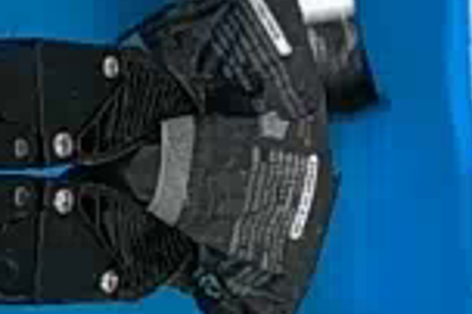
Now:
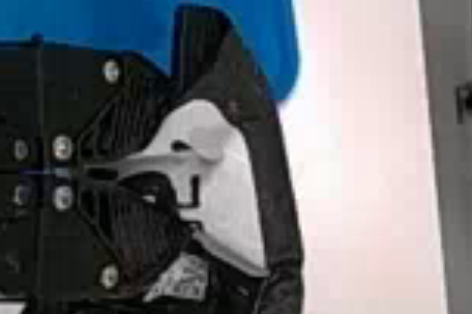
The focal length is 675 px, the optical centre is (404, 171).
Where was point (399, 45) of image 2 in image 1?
out of view
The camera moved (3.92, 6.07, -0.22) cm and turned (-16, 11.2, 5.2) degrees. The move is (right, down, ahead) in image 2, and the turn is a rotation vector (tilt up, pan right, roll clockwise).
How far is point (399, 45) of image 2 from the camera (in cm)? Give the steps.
In image 1: out of view, so can't triangulate
Estimated depth ≈ 48.6 cm
